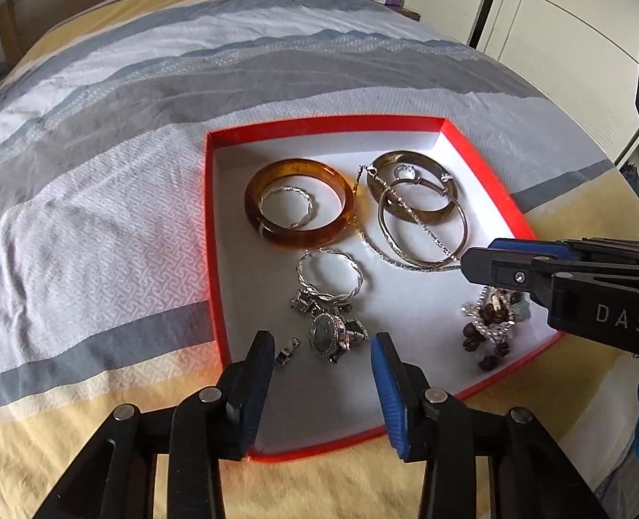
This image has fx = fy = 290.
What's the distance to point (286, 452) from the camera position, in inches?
3.8
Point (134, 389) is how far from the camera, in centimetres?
12.3
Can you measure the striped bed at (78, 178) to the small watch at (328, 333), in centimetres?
26.2
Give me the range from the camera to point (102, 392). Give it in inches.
4.6
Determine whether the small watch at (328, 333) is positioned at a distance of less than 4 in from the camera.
nope
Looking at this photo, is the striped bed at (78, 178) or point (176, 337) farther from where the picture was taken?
striped bed at (78, 178)
